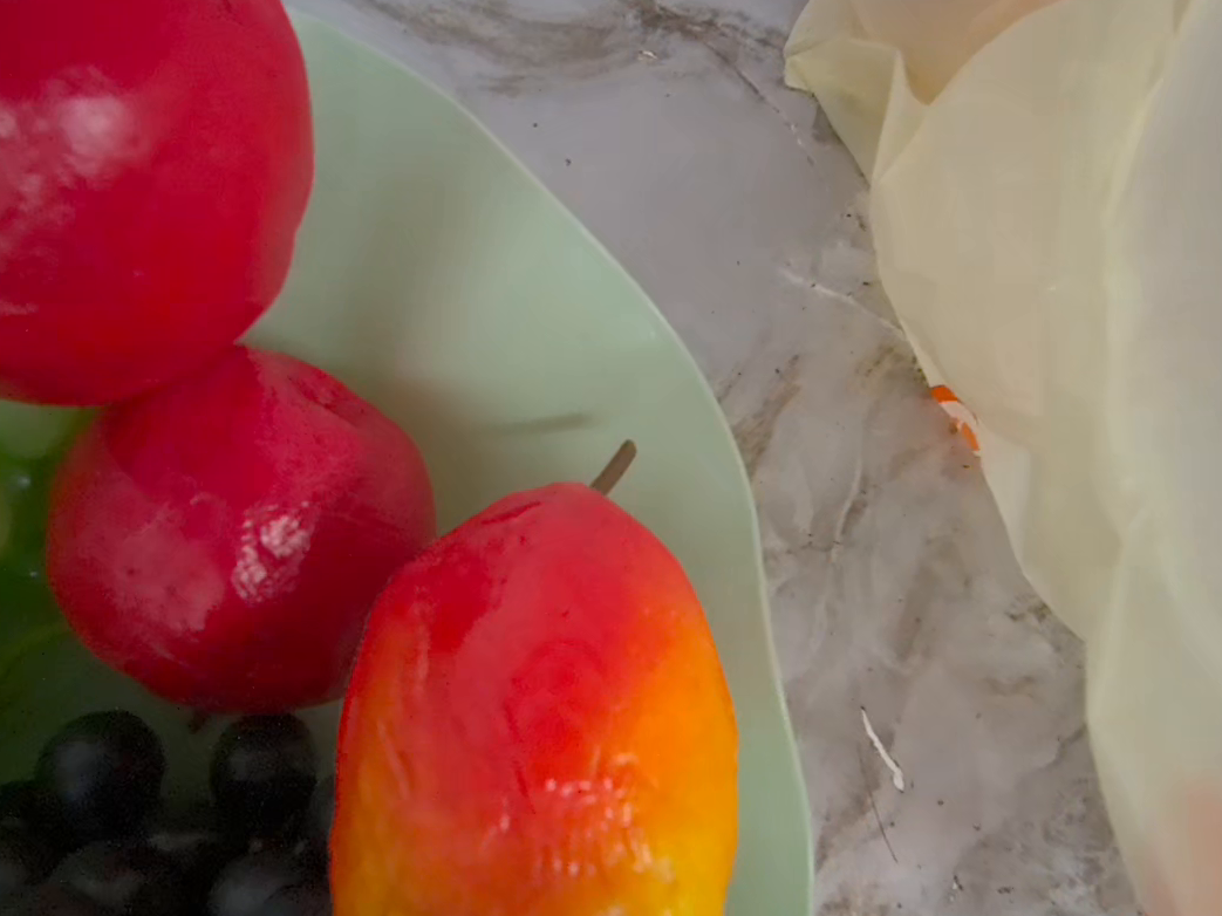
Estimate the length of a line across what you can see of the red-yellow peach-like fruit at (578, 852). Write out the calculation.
True size ≈ 4.3 cm
Endpoints: (330, 852), (736, 852)
Size in pixels = 736 − 330 = 406 px
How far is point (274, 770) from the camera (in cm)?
12.8
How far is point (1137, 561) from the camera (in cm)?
11.4
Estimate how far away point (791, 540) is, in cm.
19.1
